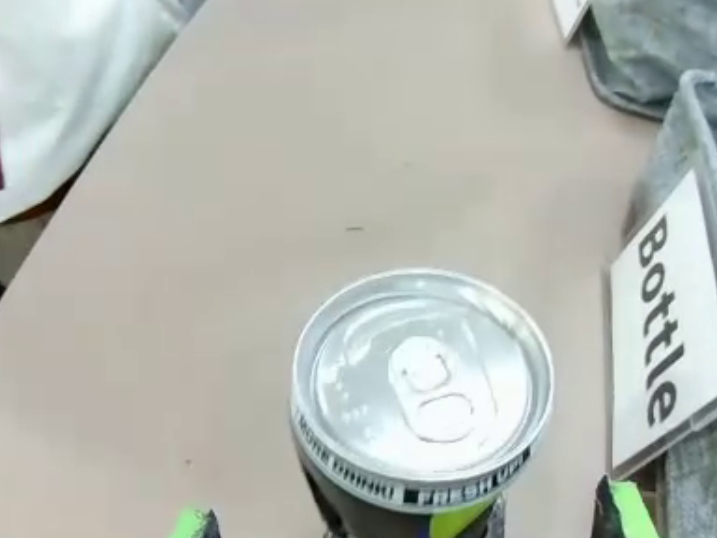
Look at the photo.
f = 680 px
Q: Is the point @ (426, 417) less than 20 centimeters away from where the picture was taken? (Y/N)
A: Y
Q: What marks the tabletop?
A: The plain, pale surface has a short dark dash-like mark and a few tiny specks.
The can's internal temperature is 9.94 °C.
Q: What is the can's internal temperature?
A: 9.94 °C
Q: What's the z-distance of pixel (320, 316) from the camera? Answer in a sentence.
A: Relative to the camera, pixel (320, 316) sits at a depth of 14.4 centimeters.
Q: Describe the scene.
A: A drink can with a silver top stands on a pale pinkish-beige table, seen from above. Grey containers with white labels are along the right side, and something white is at the upper left. Bright green gripper tips show at the bottom edge.
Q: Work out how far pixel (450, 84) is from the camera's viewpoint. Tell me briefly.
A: The camera is separated from pixel (450, 84) by 43.6 centimeters.
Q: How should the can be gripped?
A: Grip it gently around its sides and keep it upright, so it isn't crushed and the pull tab isn't caught.
